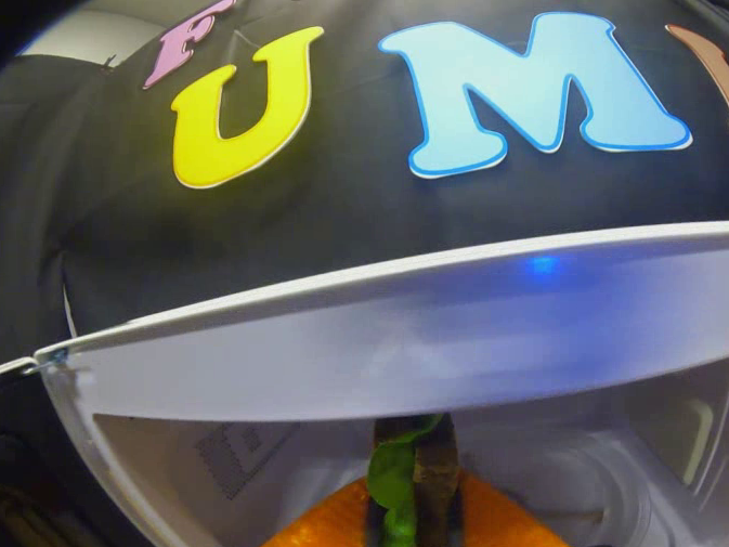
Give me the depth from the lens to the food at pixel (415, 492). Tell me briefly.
Looks like 0.094 metres.

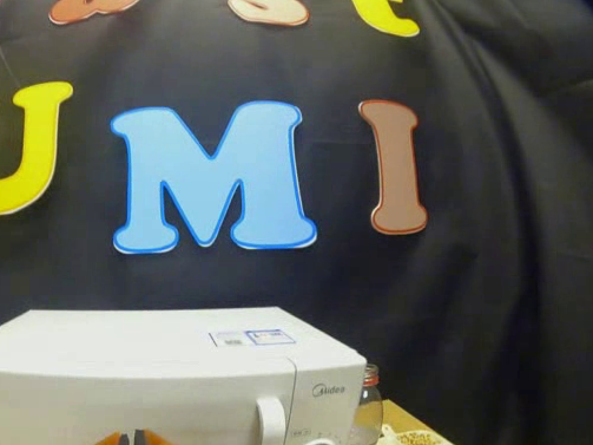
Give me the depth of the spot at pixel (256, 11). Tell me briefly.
Looks like 0.769 metres.

